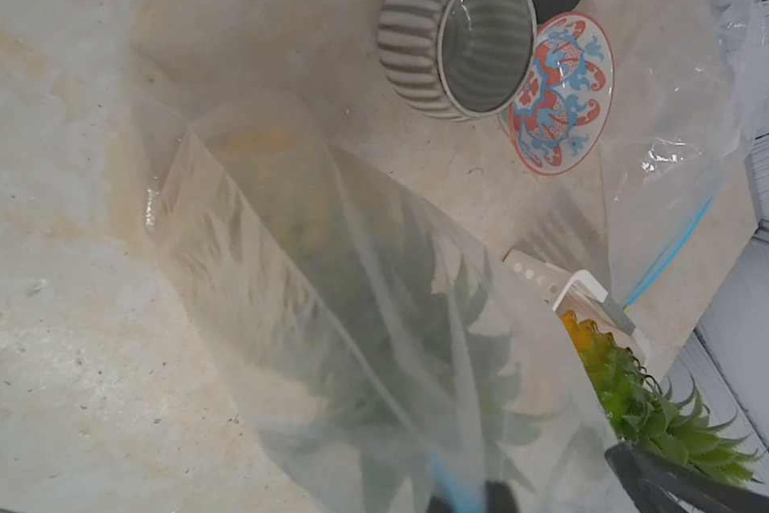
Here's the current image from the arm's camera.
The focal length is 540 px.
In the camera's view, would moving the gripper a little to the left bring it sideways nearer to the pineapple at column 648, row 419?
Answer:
no
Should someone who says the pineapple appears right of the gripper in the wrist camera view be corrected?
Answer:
no
